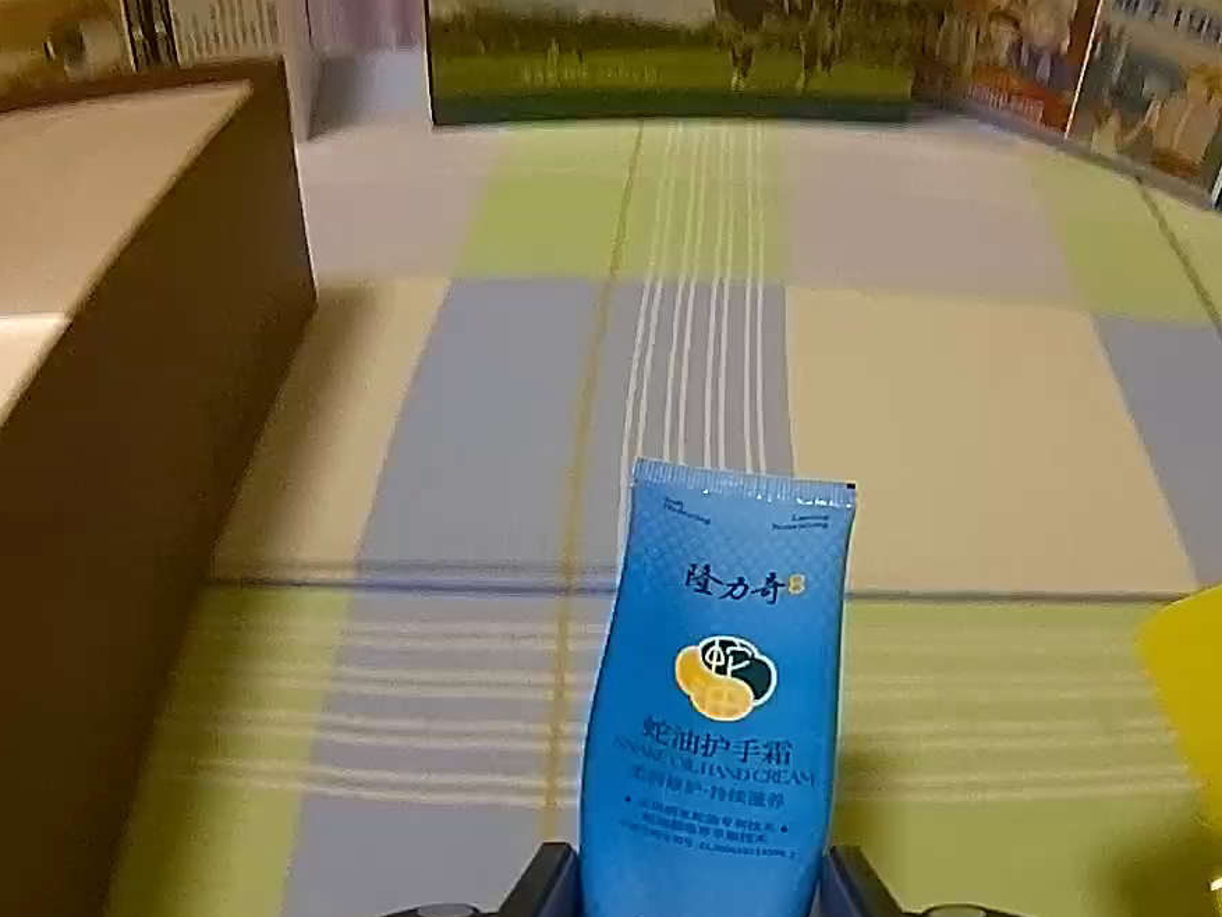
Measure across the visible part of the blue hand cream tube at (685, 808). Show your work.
Actual size ≈ 3.7 cm
Endpoints: (582, 800), (827, 820)
Size in pixels = √((827 - 582)² + (820 - 800)²) = 246 px
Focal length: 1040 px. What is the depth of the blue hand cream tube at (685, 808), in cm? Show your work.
Depth = focal length × actual size / size in pixels = 1040 × 3.7 / 246 = 15.6 cm
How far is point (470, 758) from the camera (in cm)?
28.4
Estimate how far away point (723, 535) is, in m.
0.184
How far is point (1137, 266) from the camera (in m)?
0.486
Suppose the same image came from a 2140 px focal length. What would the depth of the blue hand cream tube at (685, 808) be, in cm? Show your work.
Depth = focal length × actual size / size in pixels = 2140 × 3.7 / 246 = 32.2 cm
